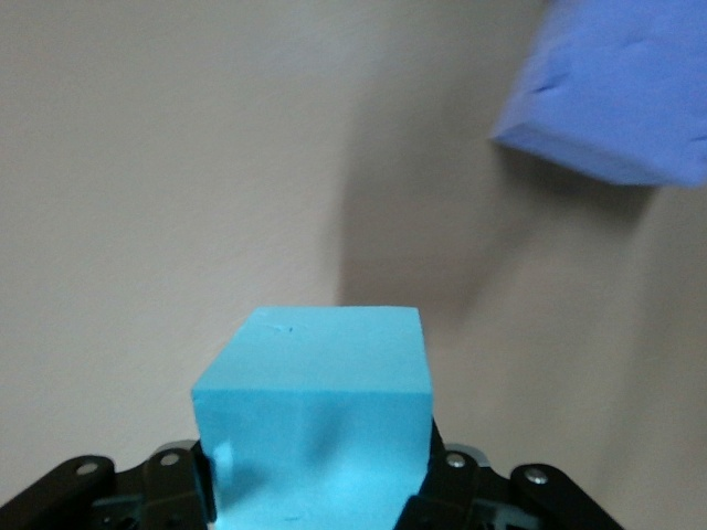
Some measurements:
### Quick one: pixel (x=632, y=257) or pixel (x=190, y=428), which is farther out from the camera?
pixel (x=190, y=428)

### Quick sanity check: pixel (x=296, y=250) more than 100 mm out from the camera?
yes

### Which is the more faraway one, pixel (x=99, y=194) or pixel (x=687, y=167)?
pixel (x=99, y=194)

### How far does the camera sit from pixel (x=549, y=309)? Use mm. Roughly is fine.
209

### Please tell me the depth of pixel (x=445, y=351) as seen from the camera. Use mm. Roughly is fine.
220

